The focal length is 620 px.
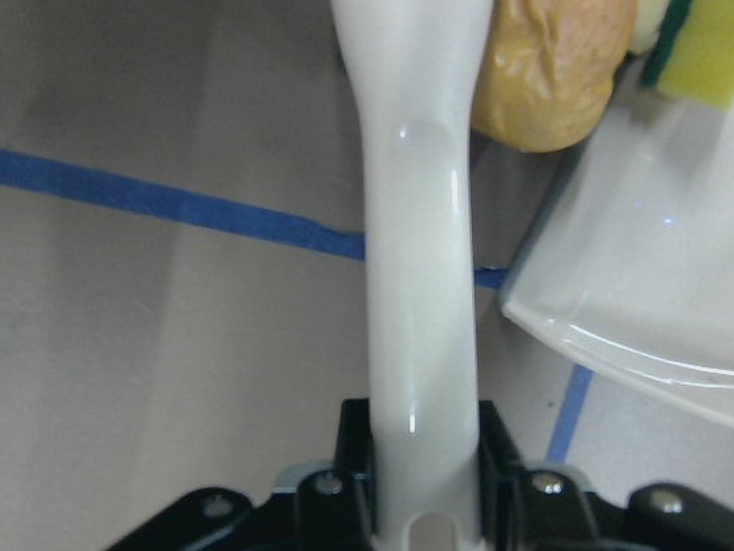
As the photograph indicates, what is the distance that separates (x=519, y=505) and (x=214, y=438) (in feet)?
0.424

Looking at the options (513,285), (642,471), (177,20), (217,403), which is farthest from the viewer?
(642,471)

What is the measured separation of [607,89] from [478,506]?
122 mm

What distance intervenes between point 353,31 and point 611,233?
0.135m

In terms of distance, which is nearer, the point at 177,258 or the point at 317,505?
the point at 317,505

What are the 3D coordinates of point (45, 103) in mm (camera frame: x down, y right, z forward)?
(-48, -90, 176)

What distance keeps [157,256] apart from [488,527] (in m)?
0.124

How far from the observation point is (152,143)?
0.185 meters

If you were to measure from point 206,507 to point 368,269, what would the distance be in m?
0.061

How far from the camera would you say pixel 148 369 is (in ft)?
0.646

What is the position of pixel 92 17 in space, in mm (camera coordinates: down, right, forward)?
(-71, -76, 175)

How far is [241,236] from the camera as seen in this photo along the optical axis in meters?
0.197

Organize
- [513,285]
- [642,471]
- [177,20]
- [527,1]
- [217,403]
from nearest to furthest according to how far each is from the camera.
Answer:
[527,1] → [177,20] → [217,403] → [513,285] → [642,471]

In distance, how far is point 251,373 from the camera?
0.678 ft

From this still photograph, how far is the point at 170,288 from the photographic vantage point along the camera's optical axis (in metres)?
0.194

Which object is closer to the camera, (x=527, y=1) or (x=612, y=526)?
(x=612, y=526)

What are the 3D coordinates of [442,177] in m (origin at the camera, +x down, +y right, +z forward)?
(-0.022, 0.017, 0.137)

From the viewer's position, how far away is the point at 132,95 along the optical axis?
0.181 m

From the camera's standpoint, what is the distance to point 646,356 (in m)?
0.245

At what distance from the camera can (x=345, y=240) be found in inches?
8.15

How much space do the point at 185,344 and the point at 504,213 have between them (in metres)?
0.118

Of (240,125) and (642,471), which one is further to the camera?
(642,471)

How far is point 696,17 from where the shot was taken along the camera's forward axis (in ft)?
0.606
